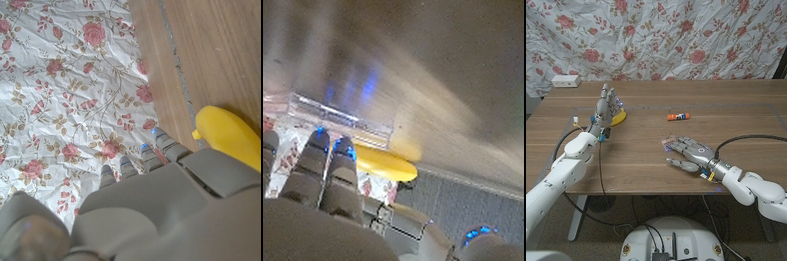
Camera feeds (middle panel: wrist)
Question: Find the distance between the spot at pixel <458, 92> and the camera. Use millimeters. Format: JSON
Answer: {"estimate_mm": 92}

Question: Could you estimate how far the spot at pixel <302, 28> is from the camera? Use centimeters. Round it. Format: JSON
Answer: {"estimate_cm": 7}

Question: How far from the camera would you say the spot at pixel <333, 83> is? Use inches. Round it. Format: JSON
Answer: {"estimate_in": 5}

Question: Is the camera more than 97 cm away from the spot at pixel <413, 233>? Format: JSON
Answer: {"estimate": false}

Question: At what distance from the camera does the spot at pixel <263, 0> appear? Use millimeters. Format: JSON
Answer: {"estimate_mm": 61}

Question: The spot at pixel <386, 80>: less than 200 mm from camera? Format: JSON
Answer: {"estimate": true}

